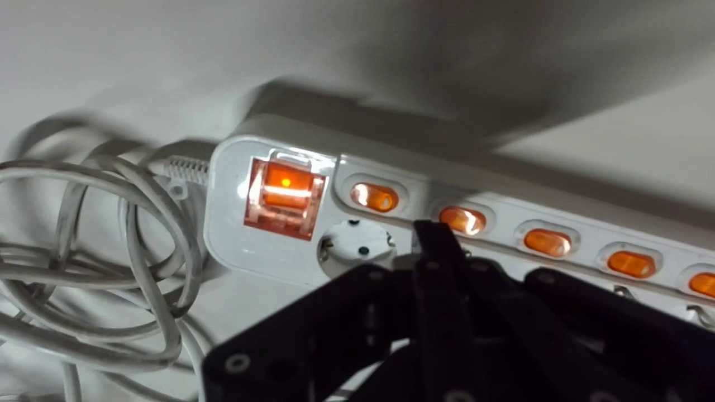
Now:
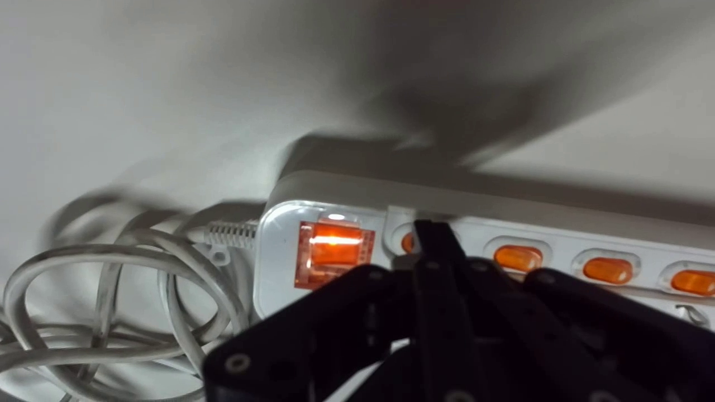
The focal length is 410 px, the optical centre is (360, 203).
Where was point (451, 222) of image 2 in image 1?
[402, 178]
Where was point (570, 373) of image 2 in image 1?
on the gripper
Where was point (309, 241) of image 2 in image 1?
[261, 179]
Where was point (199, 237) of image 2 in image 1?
[159, 169]
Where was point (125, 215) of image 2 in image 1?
[92, 142]
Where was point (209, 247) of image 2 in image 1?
[168, 179]
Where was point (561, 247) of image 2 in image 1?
[503, 215]
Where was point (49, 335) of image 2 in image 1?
[9, 254]
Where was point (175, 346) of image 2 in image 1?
[131, 279]
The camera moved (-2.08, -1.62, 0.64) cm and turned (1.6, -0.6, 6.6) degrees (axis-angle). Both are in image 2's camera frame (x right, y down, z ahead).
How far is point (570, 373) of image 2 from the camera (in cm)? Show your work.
Same point in image 1: it moves with the camera, so can't triangulate
Depth ≈ 7.5 cm
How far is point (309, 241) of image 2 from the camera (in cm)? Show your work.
Same point in image 1: (261, 179)
Lens distortion: small
Without the rotation = (261, 179) rotated by (-1.6, 0.6, -6.6) degrees = (264, 202)
Disparity in x = 264 - 309 = -45 px
Pixels from centre = 264 - 360 = -96 px
Depth = (focal length * move right - pixels from centre * move ahead) / disparity = (410 * (-2.08) - (-96) * 0.64) / (-45) = (-852.8 - (-61.44)) / (-45) = -791.36 / (-45) = 17.6 cm
